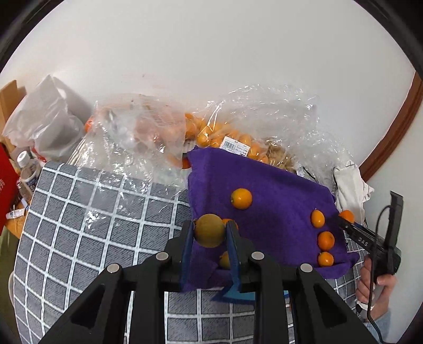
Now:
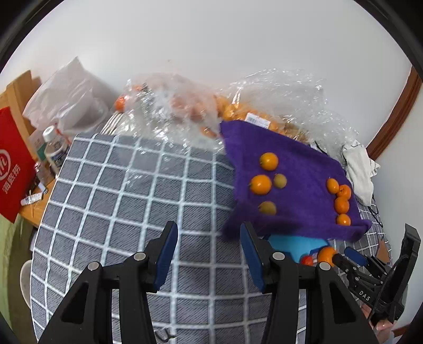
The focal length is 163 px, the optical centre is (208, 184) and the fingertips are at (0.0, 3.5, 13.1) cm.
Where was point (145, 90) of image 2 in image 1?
[109, 116]
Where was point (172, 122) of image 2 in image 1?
[136, 151]
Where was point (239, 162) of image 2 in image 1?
[202, 203]
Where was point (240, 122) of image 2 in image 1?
[212, 151]
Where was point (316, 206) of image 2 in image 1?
[294, 244]
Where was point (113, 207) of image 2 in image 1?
[74, 247]
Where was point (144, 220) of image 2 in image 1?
[100, 264]
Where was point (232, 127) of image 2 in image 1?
[200, 158]
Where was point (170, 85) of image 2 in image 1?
[135, 110]
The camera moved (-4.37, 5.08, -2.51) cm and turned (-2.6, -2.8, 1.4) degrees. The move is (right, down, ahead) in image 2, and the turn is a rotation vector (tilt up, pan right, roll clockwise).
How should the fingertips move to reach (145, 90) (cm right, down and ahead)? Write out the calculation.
Match in image 1: (109, 116)
Lens distortion: too large to triangulate
Depth ~ 24.2 cm
Right of the camera ~ -11.4 cm
Down from the camera ~ -16.9 cm
Offset = (right, down, depth) - fingertips = (-11.4, -16.9, 24.2) - (0.0, 3.5, 13.1) = (-11.4, -20.4, 11.1) cm
Is that point where the fingertips would close? no
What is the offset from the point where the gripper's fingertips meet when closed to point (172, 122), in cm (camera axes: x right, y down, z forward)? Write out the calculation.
Match in image 1: (136, 151)
Lens distortion: too large to triangulate
Depth ~ 25.8 cm
Right of the camera ~ -6.2 cm
Down from the camera ~ -10.5 cm
Offset = (right, down, depth) - fingertips = (-6.2, -10.5, 25.8) - (0.0, 3.5, 13.1) = (-6.2, -14.0, 12.7) cm
Is that point where the fingertips would close? no
